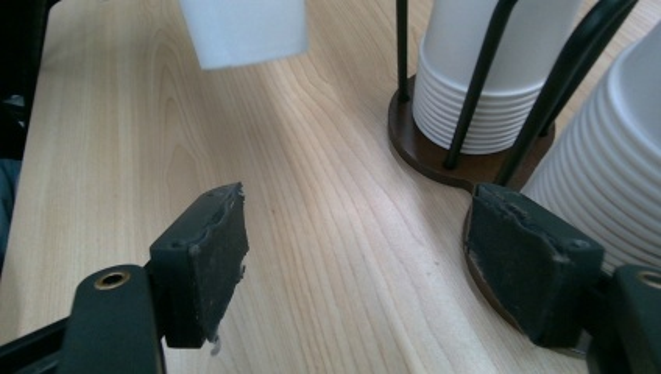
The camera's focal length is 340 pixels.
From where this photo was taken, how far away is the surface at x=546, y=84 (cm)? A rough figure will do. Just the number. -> 12
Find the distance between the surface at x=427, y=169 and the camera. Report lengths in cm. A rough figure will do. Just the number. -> 21
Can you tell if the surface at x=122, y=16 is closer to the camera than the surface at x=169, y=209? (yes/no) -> No
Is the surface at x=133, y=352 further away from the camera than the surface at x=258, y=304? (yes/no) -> No
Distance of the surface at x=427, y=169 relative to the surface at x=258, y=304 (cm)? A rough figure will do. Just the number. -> 13
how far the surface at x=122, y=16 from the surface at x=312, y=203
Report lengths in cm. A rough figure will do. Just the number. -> 34
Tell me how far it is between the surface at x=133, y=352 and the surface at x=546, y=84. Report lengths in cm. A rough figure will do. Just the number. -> 14
